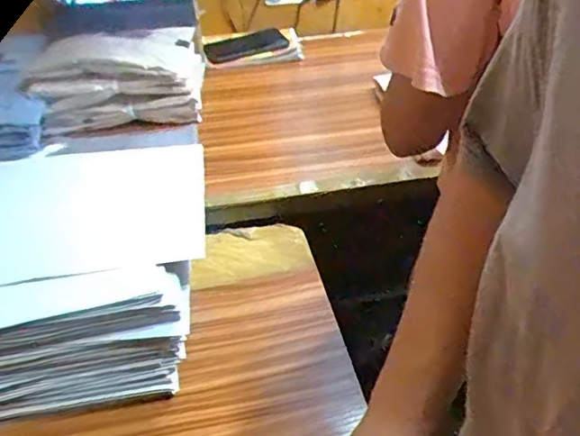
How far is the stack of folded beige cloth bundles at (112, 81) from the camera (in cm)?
97.1
